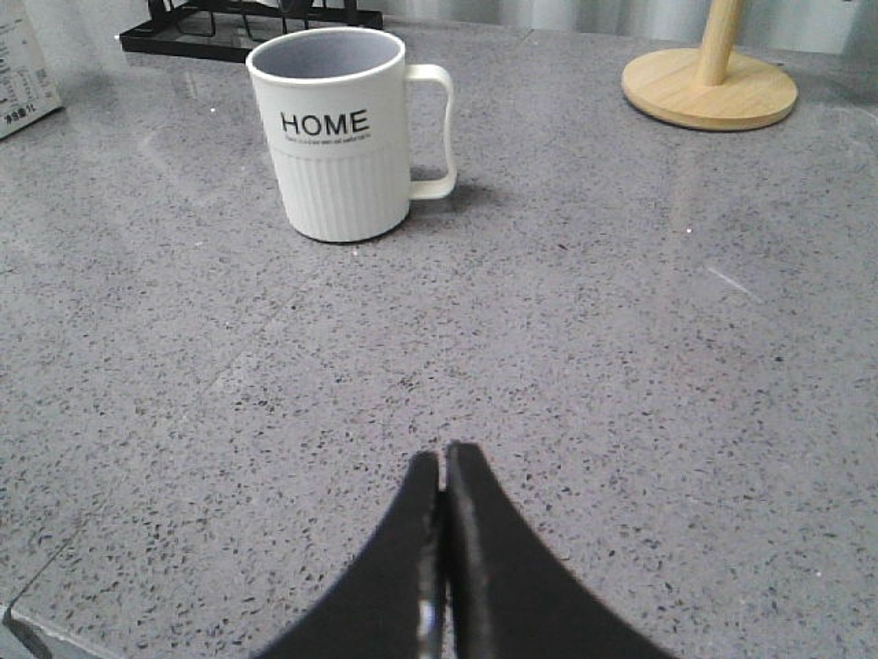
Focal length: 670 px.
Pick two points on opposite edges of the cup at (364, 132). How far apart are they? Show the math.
Physical span ≈ 11.1 cm
Opposite edges: (337, 28), (390, 228)
Apparent span = √((390 − 337)² + (228 − 28)²) = 207 px
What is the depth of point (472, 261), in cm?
36.6
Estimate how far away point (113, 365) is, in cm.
31.3
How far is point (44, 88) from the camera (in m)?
0.537
